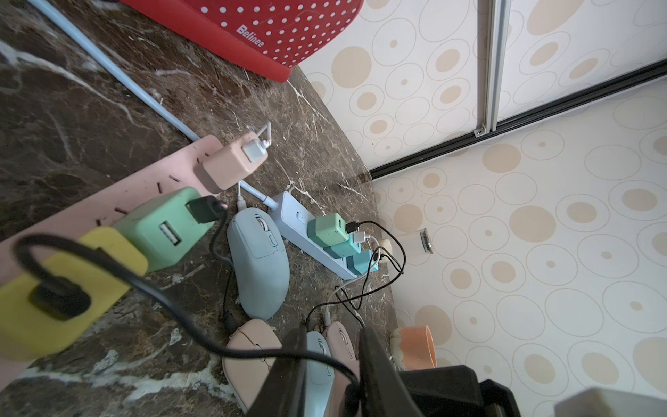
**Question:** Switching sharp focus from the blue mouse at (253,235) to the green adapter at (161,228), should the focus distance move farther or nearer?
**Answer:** nearer

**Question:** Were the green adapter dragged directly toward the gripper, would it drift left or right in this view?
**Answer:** right

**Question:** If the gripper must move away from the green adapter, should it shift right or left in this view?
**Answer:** right

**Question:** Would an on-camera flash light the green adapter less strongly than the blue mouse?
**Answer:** no

